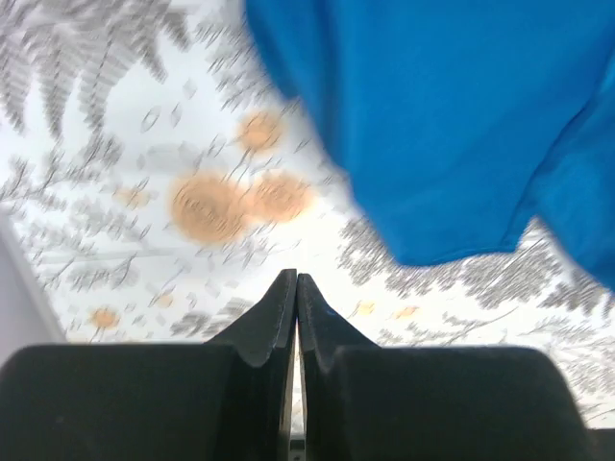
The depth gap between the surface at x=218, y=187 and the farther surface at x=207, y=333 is 6.0 centimetres.
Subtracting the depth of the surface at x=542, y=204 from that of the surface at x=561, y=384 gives -17.8 centimetres.
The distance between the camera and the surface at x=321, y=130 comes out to 18.9 centimetres.
